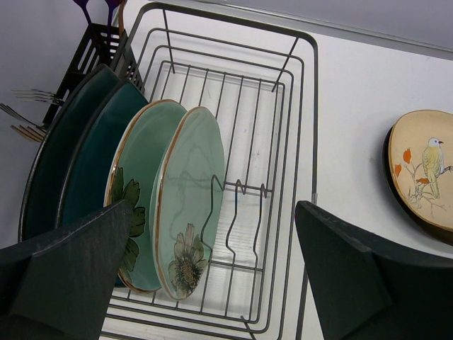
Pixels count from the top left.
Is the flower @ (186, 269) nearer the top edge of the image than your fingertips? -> No.
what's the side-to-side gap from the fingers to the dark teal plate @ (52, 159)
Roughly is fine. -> To line the gripper up with the dark teal plate @ (52, 159), it needs to move 12 cm to the left.
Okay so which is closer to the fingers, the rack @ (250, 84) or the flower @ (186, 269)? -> For the rack @ (250, 84) versus the flower @ (186, 269), the item nearer the tool tip is the flower.
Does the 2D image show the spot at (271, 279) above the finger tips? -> No.
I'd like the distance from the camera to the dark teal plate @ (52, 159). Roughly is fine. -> Measured from the camera, the dark teal plate @ (52, 159) is 20 cm away.
